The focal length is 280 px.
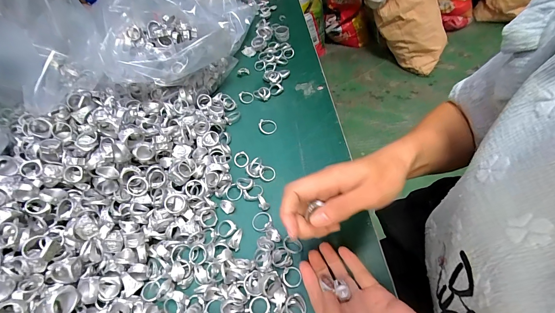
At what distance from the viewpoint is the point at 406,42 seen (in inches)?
57.43

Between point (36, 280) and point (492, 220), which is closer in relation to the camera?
point (492, 220)

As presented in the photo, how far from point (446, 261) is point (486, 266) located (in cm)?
5.3

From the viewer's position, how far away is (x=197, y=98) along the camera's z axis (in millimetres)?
447

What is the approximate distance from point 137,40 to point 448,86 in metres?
1.446

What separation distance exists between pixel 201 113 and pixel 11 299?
297 mm

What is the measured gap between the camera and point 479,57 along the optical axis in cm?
155.5

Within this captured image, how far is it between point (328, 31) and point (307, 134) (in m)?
1.486

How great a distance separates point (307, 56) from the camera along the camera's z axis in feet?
1.683

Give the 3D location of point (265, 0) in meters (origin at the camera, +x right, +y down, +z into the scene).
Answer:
(-0.028, -0.361, 0.650)

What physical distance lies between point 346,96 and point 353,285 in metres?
1.302

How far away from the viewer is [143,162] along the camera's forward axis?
1.195ft

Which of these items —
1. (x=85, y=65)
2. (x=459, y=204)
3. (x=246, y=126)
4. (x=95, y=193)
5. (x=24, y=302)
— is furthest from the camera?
(x=85, y=65)

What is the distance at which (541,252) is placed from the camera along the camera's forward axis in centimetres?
17.5

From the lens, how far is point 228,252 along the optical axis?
1.029 ft

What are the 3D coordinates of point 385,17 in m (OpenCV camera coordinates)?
(0.545, -0.704, 1.416)

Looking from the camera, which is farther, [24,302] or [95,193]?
[95,193]

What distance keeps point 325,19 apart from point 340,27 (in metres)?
0.108

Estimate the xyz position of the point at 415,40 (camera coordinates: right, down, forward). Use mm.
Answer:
(714, -597, 1448)

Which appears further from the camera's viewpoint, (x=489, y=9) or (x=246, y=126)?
(x=489, y=9)

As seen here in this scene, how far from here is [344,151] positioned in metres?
0.389

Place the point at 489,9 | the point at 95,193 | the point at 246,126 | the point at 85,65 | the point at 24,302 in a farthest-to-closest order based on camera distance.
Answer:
the point at 489,9, the point at 85,65, the point at 246,126, the point at 95,193, the point at 24,302

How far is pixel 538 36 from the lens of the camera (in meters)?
0.208
